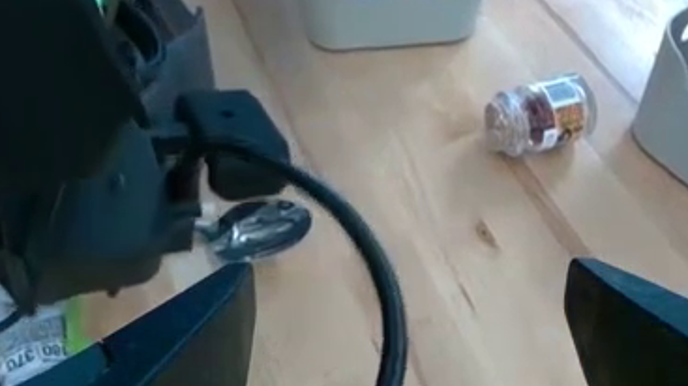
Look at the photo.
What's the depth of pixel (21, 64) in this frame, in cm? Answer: 12.7 cm
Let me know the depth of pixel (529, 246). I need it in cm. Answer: 34.0 cm
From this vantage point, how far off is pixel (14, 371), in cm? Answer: 27.1 cm
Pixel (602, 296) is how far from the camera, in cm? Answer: 10.0 cm
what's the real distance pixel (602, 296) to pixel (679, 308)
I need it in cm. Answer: 1.6 cm
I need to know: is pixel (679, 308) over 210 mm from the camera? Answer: no
